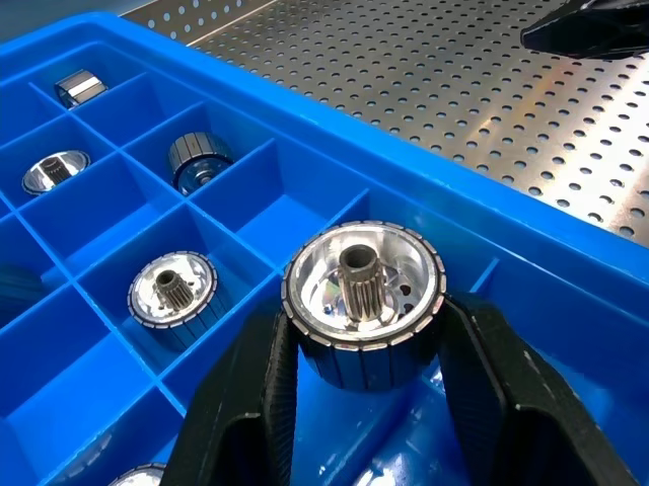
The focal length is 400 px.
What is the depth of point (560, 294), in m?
0.117
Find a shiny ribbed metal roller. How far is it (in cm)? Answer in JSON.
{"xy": [363, 288], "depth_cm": 9.0}
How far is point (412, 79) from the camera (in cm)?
30.8
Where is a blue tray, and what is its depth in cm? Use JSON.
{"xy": [95, 397], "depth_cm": 16.0}
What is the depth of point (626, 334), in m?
0.110
